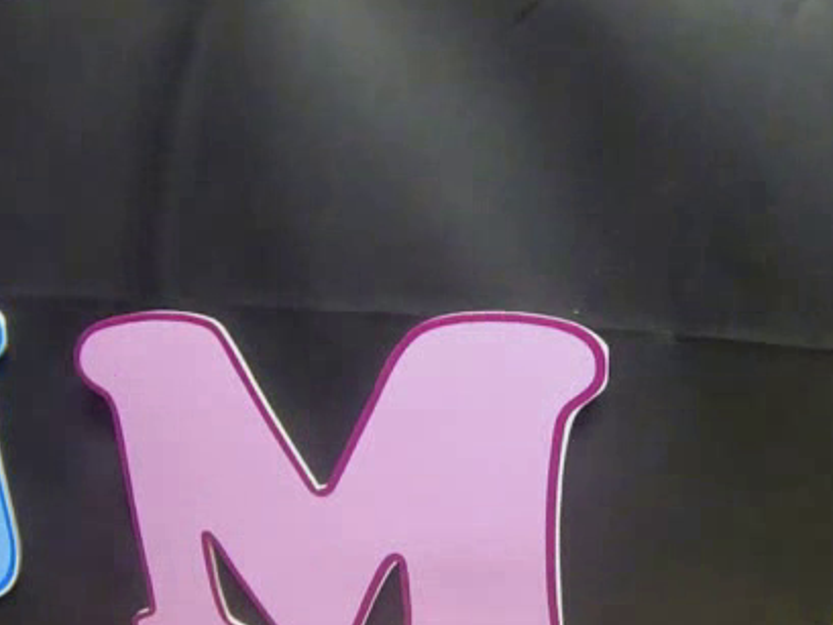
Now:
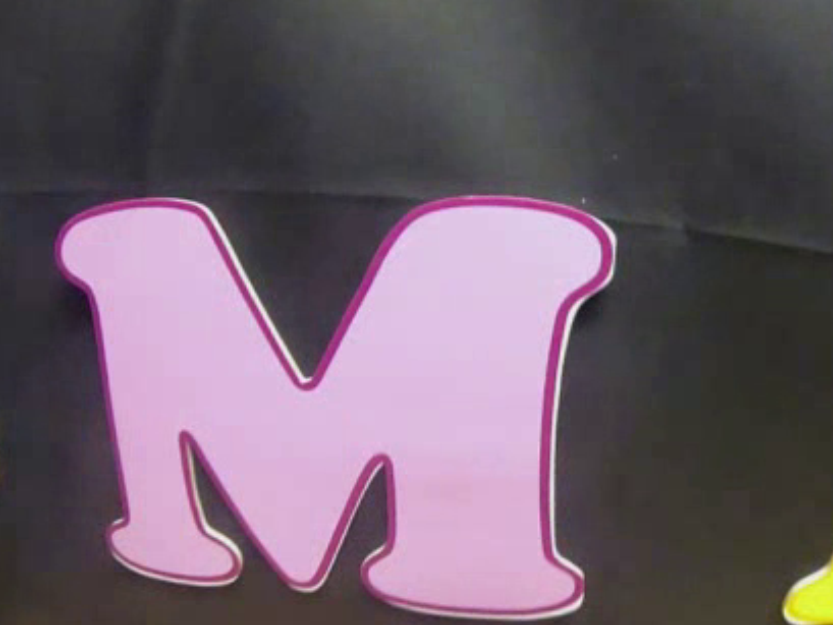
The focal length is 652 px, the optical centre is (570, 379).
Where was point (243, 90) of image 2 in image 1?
[245, 205]
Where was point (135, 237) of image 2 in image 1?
[151, 349]
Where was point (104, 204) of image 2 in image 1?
[120, 315]
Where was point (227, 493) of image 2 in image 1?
[249, 588]
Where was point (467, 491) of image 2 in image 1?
[477, 584]
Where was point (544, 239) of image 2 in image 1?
[541, 353]
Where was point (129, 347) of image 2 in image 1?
[150, 453]
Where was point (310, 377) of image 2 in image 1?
[325, 484]
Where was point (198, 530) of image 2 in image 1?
[222, 620]
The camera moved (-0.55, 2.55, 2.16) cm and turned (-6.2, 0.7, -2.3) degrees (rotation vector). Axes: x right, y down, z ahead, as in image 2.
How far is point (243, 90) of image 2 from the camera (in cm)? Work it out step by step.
Same point in image 1: (245, 205)
Lens distortion: too large to triangulate
Estimated depth ≈ 31.0 cm
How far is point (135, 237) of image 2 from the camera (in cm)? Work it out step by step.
Same point in image 1: (151, 349)
Lens distortion: too large to triangulate
Estimated depth ≈ 32.6 cm
